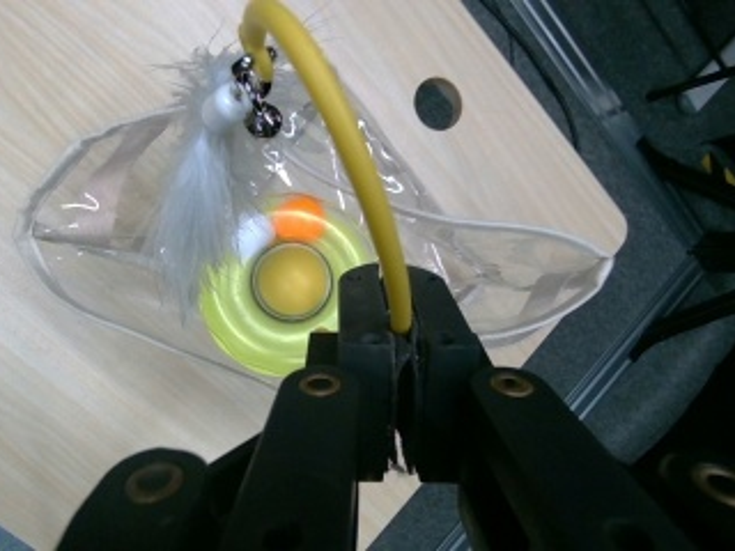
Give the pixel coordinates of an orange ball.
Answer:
(299,216)

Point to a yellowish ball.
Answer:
(290, 281)

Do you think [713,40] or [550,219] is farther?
[713,40]

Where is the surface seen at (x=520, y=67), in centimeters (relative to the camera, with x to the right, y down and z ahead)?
(37.7, -51.6, 125.2)

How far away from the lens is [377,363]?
8.3 cm

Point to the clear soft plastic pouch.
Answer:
(86,230)

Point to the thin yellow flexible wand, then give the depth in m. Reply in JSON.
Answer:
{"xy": [345, 138], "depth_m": 0.073}

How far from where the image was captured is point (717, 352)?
1.52 m

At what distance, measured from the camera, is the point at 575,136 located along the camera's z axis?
131.7cm

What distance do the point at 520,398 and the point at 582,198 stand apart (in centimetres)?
51.6

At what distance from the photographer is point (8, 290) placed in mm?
368

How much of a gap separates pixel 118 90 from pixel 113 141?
0.347 ft

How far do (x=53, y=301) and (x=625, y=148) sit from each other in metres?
1.41

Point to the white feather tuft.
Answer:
(198, 191)

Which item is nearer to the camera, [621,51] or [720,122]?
[621,51]

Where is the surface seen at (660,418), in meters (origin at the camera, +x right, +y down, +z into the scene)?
(0.840, 0.413, 1.466)

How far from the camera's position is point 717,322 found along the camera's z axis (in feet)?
4.97

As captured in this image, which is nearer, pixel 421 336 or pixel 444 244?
pixel 421 336

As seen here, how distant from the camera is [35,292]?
374 mm

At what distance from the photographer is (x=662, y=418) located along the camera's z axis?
4.823 feet

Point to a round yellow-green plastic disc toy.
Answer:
[249, 315]

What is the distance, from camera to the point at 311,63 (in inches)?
2.74

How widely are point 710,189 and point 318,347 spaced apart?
4.909ft
